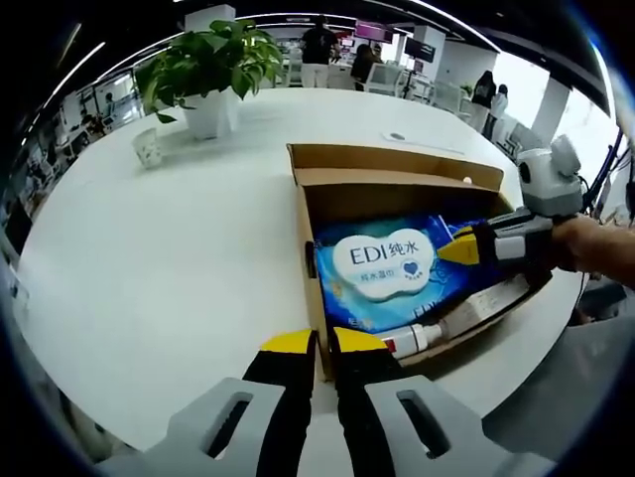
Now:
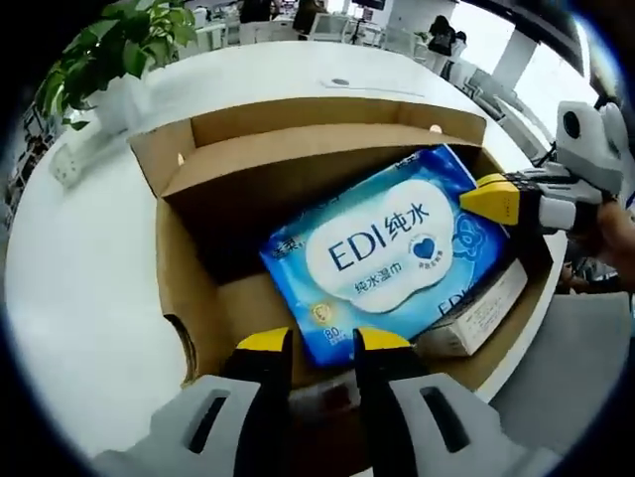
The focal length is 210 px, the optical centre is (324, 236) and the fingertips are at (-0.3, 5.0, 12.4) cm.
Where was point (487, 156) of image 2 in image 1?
[502, 198]
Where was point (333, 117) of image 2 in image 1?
[390, 164]
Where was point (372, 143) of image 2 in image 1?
[416, 182]
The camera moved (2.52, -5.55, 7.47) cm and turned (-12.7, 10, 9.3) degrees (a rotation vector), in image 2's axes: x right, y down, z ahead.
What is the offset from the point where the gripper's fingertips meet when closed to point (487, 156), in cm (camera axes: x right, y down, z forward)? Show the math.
Match in image 1: (502, 198)
Lens distortion: too large to triangulate
Depth ≈ 16.5 cm
Right of the camera ≈ 17.8 cm
Down from the camera ≈ -8.7 cm
Offset = (right, down, depth) − fingertips = (17.8, -8.7, 16.5) − (-0.3, 5.0, 12.4) = (18.1, -13.7, 4.1) cm
Is that point where the fingertips would close? no
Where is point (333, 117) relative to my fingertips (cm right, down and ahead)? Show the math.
Match in image 1: (390, 164)
Lens distortion: too large to triangulate
Depth ≈ 24.2 cm
Right of the camera ≈ 1.2 cm
Down from the camera ≈ -15.4 cm
Offset = (right, down, depth) − fingertips = (1.2, -15.4, 24.2) − (-0.3, 5.0, 12.4) = (1.5, -20.4, 11.8) cm
Is that point where the fingertips would close? no
